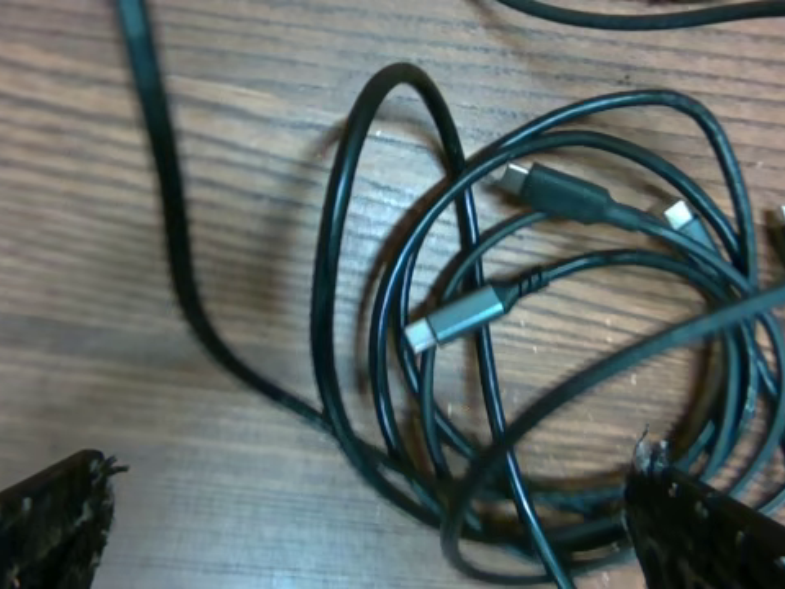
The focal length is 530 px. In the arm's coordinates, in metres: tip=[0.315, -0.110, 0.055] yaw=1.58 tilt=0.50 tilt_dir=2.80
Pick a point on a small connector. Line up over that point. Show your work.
Small connector: pixel (470, 311)
Going straight down, the gripper lands at: (334, 413)
Offset right in the image ≈ 0.036 m
Offset up in the image ≈ 0.031 m
Image right, in the arm's axes = (cos(yaw), sin(yaw)) = (cos(1.58), sin(1.58)) = (-0.009, 1.000)
Image up, in the arm's axes = (-sin(yaw), cos(yaw)) = (-1.000, -0.009)
Move = offset right × image right + offset up × image up = 0.036 × (-0.009, 1.000) + 0.031 × (-1.000, -0.009) = (-0.031, 0.036) m
Goal = tip + move = (0.315, -0.110) + (-0.031, 0.036) = (0.284, -0.074) m
Distance to move = √((-0.031)² + 0.036²) = 0.048 m
Lined up already (within 0.02 m)? 0.048 ≥ 0.02, so no
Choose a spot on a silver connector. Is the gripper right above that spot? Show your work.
Silver connector: pixel (514, 177)
Going straight down, the gripper lands at: (334, 413)
Offset right in the image ≈ 0.054 m
Offset up in the image ≈ 0.071 m
Image right, in the arm's axes = (cos(yaw), sin(yaw)) = (cos(1.58), sin(1.58)) = (-0.009, 1.000)
Image up, in the arm's axes = (-sin(yaw), cos(yaw)) = (-1.000, -0.009)
Move = offset right × image right + offset up × image up = 0.054 × (-0.009, 1.000) + 0.071 × (-1.000, -0.009) = (-0.071, 0.053) m
Goal = tip + move = (0.315, -0.110) + (-0.071, 0.053) = (0.244, -0.057) m
Distance to move = √((-0.071)² + 0.053²) = 0.089 m
Lined up (within 0.02 m)? 0.089 ≥ 0.02, so no
